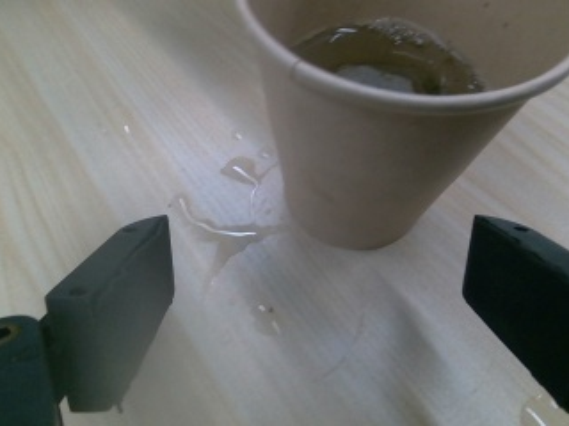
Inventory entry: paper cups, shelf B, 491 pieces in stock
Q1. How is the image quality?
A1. Soft and slightly grainy.

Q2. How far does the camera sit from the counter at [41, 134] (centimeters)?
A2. Approx. 16.8 cm

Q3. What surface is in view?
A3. It is a pale surface with a wood grain.

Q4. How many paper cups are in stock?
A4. There are 491 pieces in stock.

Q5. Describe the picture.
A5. A brown paper cup holding some liquid stands on a light wood-grain surface with wet spots around it, between two dark gripper fingers.

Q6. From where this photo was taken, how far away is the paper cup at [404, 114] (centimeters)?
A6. Approx. 6.7 cm

